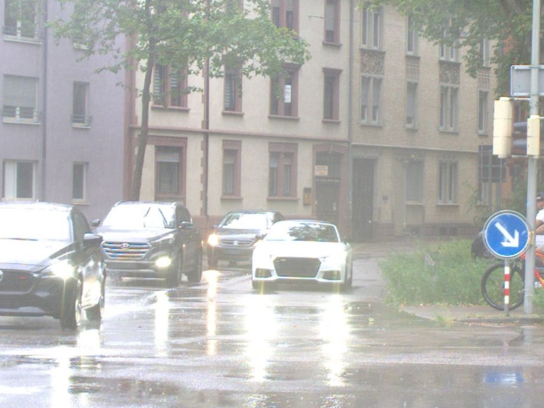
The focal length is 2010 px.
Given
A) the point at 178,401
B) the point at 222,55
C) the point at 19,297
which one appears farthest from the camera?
the point at 222,55

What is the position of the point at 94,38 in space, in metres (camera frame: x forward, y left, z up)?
(70.36, 6.23, 5.74)

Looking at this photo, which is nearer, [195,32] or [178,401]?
[178,401]

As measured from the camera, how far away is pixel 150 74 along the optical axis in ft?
240

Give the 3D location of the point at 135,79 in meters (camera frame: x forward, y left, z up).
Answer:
(72.60, 4.94, 4.48)

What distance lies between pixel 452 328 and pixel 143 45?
46414 millimetres

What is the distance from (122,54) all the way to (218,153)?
6.97 m

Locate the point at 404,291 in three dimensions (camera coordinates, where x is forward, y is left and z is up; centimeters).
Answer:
(3297, -217, -143)

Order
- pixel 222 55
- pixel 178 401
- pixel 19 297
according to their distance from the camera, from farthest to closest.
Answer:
pixel 222 55
pixel 19 297
pixel 178 401

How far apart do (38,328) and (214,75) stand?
54.3 m

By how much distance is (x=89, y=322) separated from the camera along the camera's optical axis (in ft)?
77.1

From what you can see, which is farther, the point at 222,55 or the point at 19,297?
the point at 222,55

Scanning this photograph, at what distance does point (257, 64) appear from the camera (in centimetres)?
6705

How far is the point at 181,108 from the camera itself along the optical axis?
74.8 m

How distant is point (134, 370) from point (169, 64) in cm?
5077

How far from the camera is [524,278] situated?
27.6 meters

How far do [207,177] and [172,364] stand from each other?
193ft

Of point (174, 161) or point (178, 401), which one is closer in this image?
point (178, 401)

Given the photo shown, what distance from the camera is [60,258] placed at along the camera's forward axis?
22.8 metres

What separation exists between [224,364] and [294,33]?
50449mm

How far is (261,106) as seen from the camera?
7988 centimetres

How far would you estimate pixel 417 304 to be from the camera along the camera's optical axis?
3214 cm

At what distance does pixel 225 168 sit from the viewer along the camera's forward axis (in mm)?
77709
